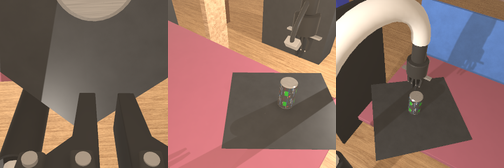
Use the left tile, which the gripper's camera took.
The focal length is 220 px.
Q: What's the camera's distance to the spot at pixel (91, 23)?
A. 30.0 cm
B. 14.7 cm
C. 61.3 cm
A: A
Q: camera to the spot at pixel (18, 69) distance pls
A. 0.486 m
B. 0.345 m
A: B
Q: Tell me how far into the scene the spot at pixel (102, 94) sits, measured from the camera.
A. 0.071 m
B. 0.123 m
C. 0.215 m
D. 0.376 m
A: D
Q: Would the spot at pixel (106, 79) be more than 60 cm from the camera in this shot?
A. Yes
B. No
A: B
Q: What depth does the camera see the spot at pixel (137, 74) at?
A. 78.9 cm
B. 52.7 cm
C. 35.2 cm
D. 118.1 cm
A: C
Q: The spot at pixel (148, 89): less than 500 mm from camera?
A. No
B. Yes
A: B
